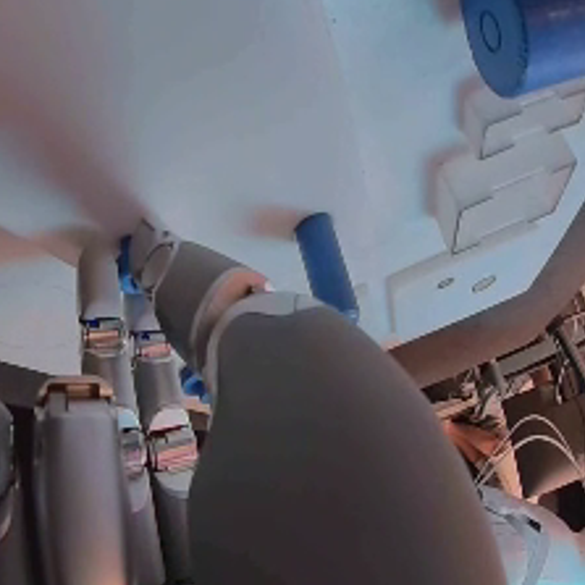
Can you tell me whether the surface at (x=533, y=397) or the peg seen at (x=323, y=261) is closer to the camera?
The peg seen at (x=323, y=261)

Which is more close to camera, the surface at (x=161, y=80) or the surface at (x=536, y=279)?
The surface at (x=161, y=80)

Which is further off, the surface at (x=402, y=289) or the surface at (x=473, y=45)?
The surface at (x=402, y=289)

